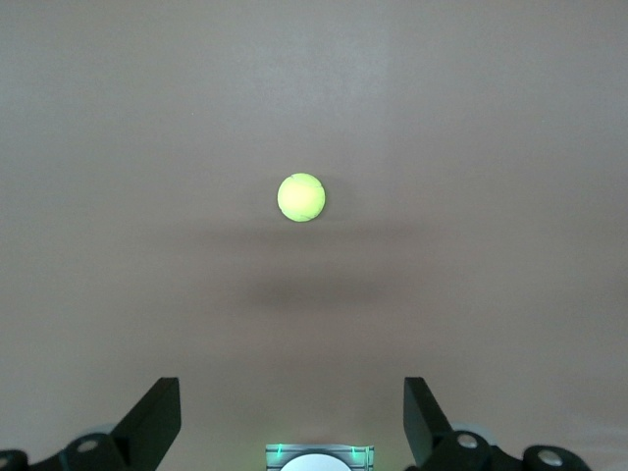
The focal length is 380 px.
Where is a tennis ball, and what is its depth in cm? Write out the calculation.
Position in the image: (301, 191)
Endpoints: (301, 173), (301, 221)
Size in pixels = 221 - 173 = 48 px
Actual size ~ 6.5 cm
Depth = focal length * actual size / size in pixels = 380 * 6.5 / 48 = 51.5 cm
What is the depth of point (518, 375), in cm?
62.5
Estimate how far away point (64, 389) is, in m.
0.637
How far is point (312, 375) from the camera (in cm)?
62.8
